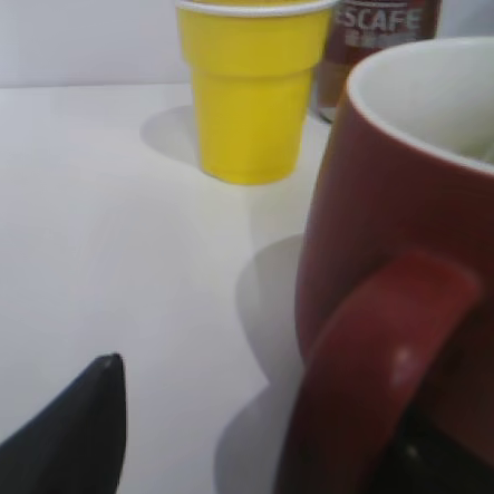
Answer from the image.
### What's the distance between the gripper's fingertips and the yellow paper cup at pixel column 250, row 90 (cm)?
Around 13.9 centimetres, I'd say.

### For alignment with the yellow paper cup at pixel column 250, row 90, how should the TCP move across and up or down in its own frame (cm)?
Shift 1.2 centimetres right and 5.6 centimetres up.

